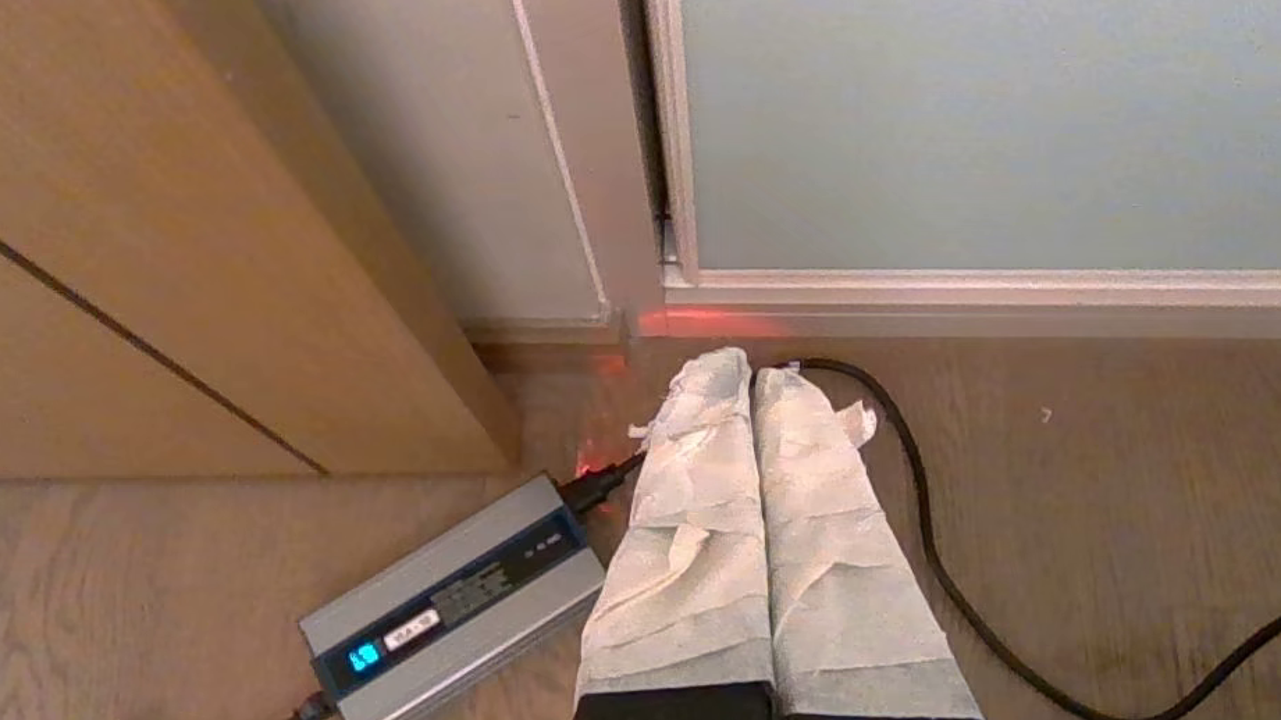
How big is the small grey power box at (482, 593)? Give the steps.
Physical span ≈ 22.0 cm
Opposite edges: (324, 690), (583, 532)
Span in the image = √((583 − 324)² + (690 − 532)²) = 303 px
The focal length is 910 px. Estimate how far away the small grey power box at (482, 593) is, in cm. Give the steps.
Distance = focal length × physical span / span in the image = 910 × 22.0 / 303 = 66.1 cm
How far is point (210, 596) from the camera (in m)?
0.748
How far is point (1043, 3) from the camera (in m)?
0.461
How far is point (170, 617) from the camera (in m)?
0.745
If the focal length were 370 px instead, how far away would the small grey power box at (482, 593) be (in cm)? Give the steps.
Distance = focal length × physical span / span in the image = 370 × 22.0 / 303 = 26.9 cm
